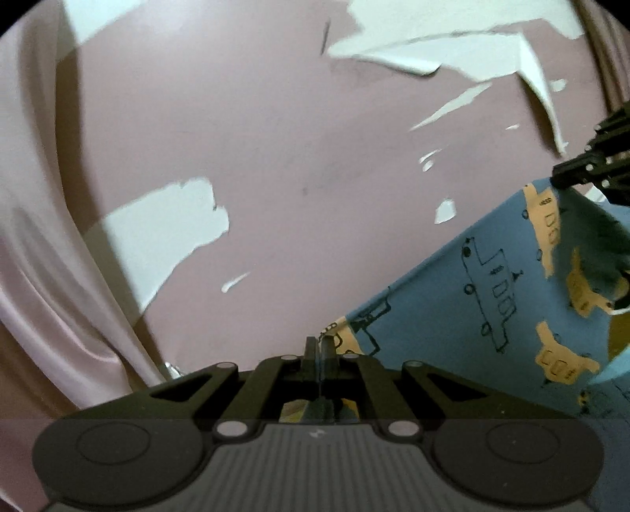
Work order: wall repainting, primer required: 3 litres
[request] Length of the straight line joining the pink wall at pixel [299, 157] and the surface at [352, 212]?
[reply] Close to 74 millimeters.
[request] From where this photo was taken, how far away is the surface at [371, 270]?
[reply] Its depth is about 304 millimeters.
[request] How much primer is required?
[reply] The work order requires 3 litres of primer.
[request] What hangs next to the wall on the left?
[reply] Curtain
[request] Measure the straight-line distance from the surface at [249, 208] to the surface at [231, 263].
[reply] ~54 millimeters
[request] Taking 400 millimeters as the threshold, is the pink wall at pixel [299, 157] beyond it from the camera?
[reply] no
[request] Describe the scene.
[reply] A black gripper in the foreground holds a blue cloth with yellow and outlined vehicles on it, and another black robotic part is at the cloth's upper edge on the right. Behind them is a dusty pink wall with peeling paint that shows pale patches. Pinkish drapery hangs along the left side.
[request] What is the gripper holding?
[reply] The gripper is holding a corner of a blue fabric printed with vehicles.
